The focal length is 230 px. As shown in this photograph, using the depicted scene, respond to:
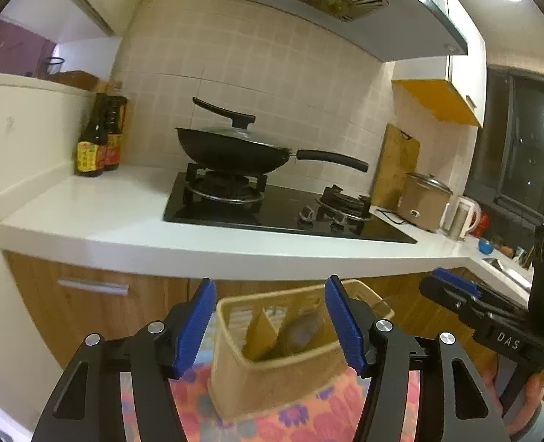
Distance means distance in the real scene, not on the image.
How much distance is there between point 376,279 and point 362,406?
0.336 metres

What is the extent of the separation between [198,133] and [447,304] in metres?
0.499

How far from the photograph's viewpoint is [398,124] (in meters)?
1.042

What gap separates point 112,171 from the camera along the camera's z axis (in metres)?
0.597

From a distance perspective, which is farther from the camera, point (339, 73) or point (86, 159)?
point (339, 73)

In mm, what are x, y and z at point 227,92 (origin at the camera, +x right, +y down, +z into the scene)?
(-165, -484, 754)

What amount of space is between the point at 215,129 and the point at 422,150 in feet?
4.276

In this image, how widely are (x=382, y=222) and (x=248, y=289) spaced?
0.607 meters

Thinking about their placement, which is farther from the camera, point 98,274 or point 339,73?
point 339,73

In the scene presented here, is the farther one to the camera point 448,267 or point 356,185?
point 356,185

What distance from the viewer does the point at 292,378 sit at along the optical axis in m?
0.169

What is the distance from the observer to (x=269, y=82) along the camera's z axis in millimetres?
783

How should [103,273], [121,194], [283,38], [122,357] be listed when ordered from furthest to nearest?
1. [283,38]
2. [121,194]
3. [103,273]
4. [122,357]

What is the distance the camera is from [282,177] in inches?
37.91

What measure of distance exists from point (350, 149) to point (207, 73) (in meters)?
0.719

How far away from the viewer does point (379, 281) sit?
0.521 meters

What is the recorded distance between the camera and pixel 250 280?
0.363 meters

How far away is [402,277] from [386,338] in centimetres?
60.5

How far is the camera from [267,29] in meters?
0.678

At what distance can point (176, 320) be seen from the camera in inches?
3.18

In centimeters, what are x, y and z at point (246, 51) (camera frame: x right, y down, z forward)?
(-9.6, -65.5, 70.2)

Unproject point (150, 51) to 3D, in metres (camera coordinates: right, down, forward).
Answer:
(-0.449, -0.631, 0.583)

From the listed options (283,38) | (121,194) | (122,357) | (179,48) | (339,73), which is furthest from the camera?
(339,73)
